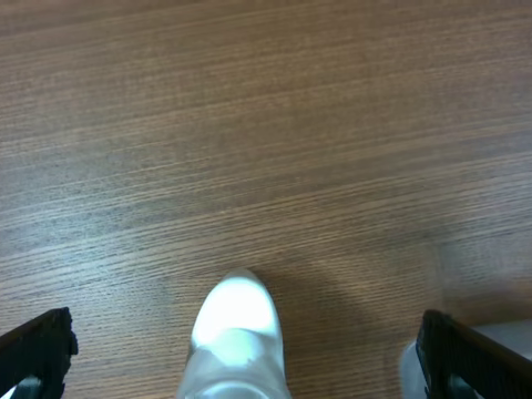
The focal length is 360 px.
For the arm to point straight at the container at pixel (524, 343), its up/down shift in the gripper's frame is 10 cm down.
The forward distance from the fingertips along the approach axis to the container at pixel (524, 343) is 8 cm.
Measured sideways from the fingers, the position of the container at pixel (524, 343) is 16 cm to the right.
